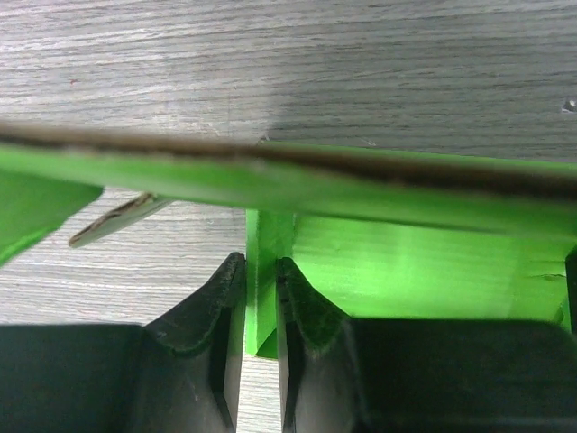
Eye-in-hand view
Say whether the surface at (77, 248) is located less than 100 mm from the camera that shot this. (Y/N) N
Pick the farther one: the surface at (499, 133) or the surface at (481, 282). surface at (481, 282)
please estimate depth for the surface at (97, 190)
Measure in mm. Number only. 156
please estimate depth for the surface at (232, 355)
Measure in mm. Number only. 87
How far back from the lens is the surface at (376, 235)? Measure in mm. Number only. 150
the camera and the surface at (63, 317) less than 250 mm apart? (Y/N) Y
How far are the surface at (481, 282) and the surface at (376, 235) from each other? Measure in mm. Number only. 45
